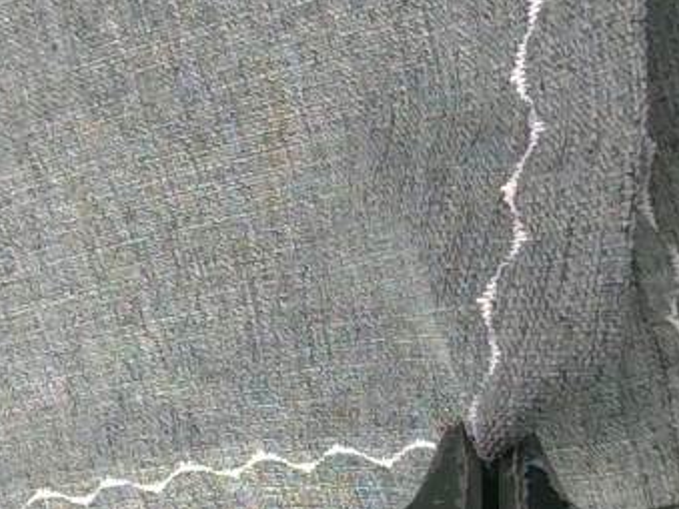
[INFO] depth to the spot at pixel (149, 449): 8.0 inches
[INFO] the spot at pixel (5, 223) depth (from camera): 8.4 inches
[INFO] distance from camera to the spot at pixel (295, 167): 7.0 inches
[INFO] depth difference (the spot at pixel (3, 331) farther than the spot at pixel (303, 455)): 1.3 inches
[INFO] more distant: the spot at pixel (77, 137) or the spot at pixel (487, 207): The spot at pixel (77, 137)
[INFO] true distance the spot at pixel (303, 455) to the spot at pixel (149, 449): 1.6 inches
[INFO] Distance (the spot at pixel (487, 207), the spot at pixel (295, 167)): 1.7 inches
